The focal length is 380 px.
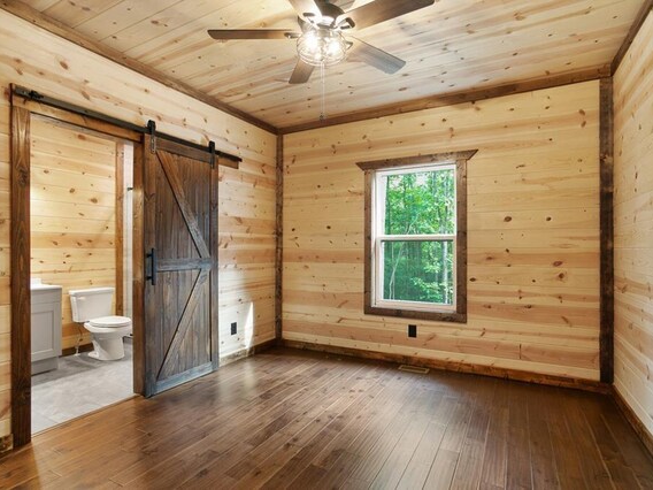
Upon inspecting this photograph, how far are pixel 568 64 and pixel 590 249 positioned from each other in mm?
1542

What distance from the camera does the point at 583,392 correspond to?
312cm

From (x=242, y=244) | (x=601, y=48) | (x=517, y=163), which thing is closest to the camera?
(x=601, y=48)

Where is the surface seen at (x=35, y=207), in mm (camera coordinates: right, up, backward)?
(-3226, 413, -4173)

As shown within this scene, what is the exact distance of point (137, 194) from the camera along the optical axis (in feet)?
10.2

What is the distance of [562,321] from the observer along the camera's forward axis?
325 cm

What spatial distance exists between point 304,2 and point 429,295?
2.94 m

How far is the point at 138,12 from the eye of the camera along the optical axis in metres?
2.45

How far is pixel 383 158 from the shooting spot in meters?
4.09

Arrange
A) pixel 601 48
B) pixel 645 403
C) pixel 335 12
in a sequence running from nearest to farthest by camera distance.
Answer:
pixel 335 12 → pixel 645 403 → pixel 601 48

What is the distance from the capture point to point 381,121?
4.11 metres

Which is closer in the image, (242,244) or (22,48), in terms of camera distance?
(22,48)

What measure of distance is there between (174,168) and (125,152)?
2111 millimetres

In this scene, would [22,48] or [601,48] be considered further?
[601,48]

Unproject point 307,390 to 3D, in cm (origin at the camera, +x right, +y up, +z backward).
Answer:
(-16, -126, -324)

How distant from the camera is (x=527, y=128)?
135 inches

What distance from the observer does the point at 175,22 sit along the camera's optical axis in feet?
8.38

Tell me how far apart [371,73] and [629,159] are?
2.08 meters

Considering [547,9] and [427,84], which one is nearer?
[547,9]

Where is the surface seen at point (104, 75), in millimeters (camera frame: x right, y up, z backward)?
(-1686, 1286, -2854)

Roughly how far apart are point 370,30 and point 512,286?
2.50 meters

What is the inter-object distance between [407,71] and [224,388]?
10.4 ft

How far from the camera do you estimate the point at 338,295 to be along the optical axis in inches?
171
